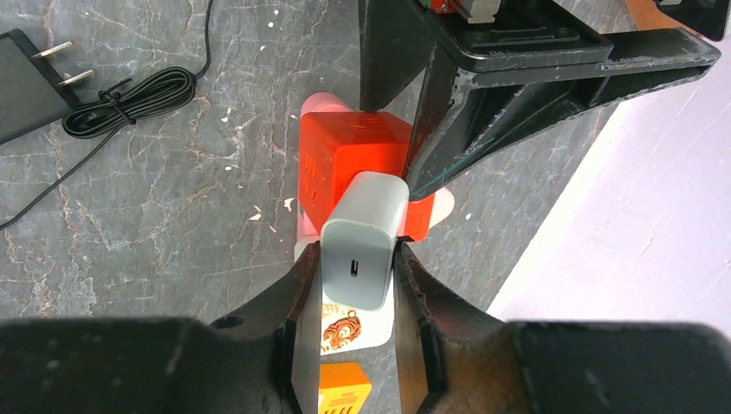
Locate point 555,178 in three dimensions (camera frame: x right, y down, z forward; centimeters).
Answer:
(23.1, -3.5, 44.6)

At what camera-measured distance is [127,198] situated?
21.4 centimetres

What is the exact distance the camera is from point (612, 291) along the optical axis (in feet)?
1.422

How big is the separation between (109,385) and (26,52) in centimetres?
18.3

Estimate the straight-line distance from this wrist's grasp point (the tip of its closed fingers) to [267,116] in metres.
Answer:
0.128

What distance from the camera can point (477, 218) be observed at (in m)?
0.400

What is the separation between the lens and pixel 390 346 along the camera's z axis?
1.404 ft

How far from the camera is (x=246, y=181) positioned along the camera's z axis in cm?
24.7

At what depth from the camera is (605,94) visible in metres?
0.135

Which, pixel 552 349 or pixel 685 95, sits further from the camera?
pixel 685 95

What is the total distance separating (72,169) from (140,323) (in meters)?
0.205

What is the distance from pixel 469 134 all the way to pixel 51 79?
179 millimetres

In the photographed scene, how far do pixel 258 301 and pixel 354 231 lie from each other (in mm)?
52

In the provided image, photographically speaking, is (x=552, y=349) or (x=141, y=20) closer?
(x=552, y=349)

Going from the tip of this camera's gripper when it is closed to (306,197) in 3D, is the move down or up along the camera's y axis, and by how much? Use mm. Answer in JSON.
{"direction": "up", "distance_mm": 22}

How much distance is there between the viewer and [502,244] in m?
0.452

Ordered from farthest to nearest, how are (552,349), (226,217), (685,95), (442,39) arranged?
(685,95), (226,217), (442,39), (552,349)

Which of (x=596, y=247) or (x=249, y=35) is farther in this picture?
(x=596, y=247)

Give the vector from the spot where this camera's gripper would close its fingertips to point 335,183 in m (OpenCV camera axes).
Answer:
(-0.011, -0.028, 0.016)

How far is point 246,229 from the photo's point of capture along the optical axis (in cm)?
26.4

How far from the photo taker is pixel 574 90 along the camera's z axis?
0.457ft

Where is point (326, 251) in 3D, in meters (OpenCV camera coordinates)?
(-0.014, 0.016, 0.136)

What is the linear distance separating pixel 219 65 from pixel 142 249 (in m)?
0.123

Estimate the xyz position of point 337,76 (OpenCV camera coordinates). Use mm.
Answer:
(-17, -87, 246)

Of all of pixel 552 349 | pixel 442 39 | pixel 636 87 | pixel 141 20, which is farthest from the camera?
pixel 141 20

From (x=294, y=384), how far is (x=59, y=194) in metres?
0.202

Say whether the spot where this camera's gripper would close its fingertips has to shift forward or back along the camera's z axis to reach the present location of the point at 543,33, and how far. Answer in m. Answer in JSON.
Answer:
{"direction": "back", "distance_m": 0.036}
